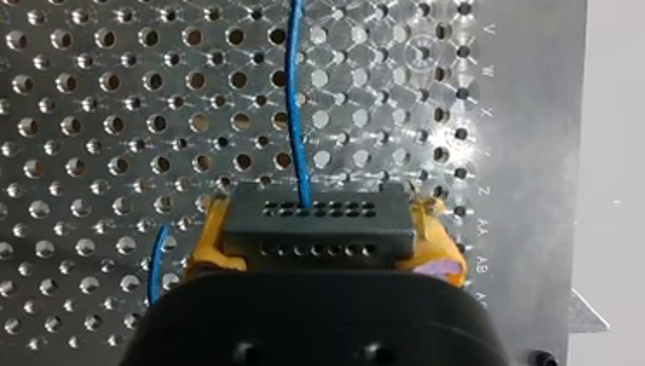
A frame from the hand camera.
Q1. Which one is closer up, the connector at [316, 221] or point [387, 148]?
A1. The connector at [316, 221] sits closer.

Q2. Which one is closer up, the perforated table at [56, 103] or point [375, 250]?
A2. Point [375, 250] sits closer.

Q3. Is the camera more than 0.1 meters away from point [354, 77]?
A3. yep

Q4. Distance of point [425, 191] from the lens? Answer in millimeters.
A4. Point [425, 191] sits about 284 millimeters away.

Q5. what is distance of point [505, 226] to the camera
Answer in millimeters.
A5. Looks like 289 millimeters.

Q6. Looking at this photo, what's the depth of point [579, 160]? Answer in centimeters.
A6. 29.0 centimeters.

